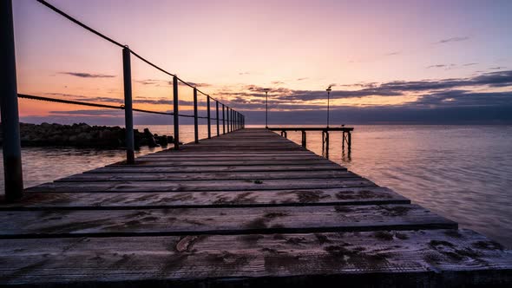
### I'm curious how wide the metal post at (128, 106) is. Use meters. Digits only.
0.06

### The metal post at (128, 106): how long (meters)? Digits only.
0.96

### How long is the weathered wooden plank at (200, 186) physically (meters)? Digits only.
2.01

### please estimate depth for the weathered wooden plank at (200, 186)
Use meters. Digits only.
1.87

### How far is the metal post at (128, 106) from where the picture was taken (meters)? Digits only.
2.62

